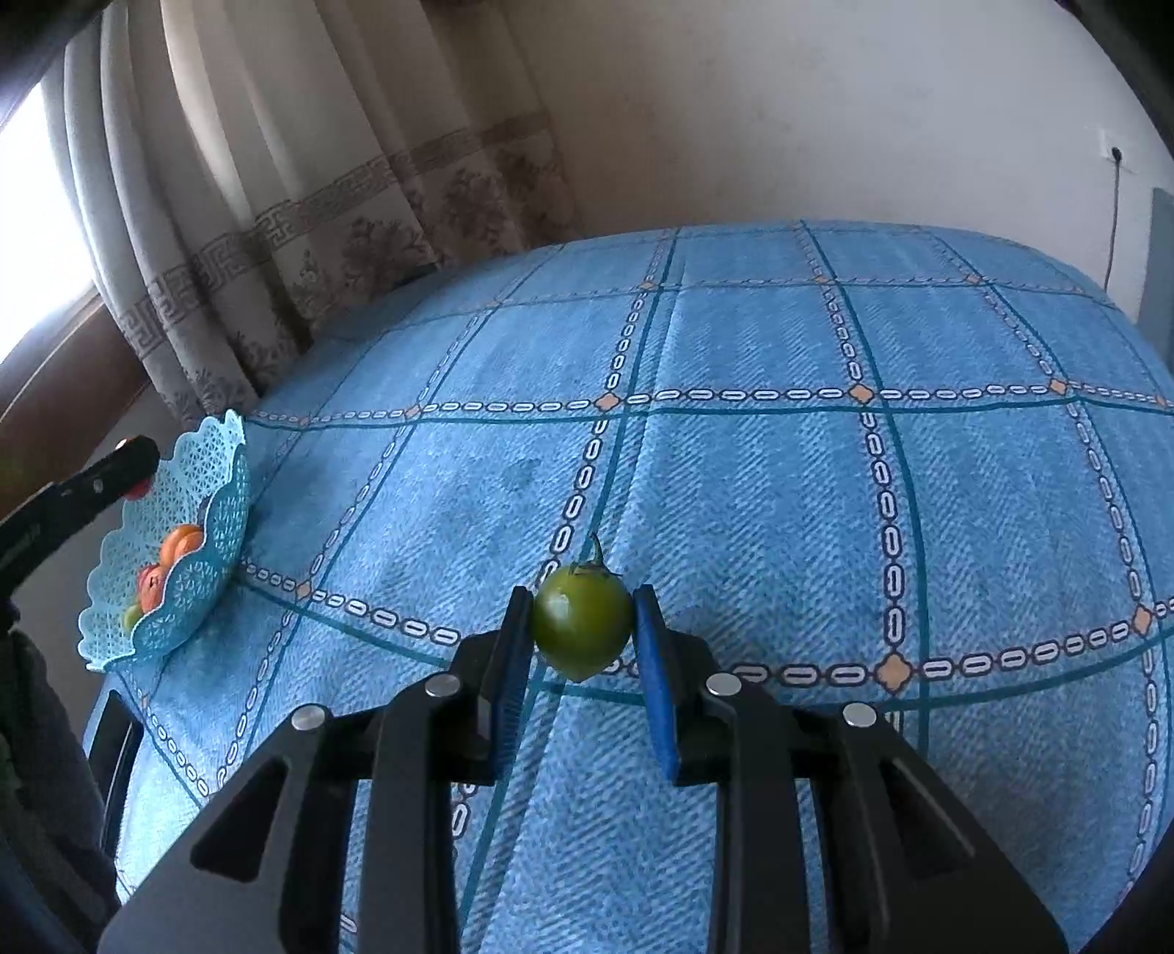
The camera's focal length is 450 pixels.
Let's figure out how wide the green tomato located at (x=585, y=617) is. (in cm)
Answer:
About 2.8 cm across.
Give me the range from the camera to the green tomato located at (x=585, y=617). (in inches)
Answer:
Somewhere near 4.3 in.
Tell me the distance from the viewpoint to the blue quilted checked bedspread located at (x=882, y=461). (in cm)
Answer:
It's about 15.4 cm away.
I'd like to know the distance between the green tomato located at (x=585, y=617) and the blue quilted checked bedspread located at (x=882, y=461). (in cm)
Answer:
About 13.5 cm, straight-line.
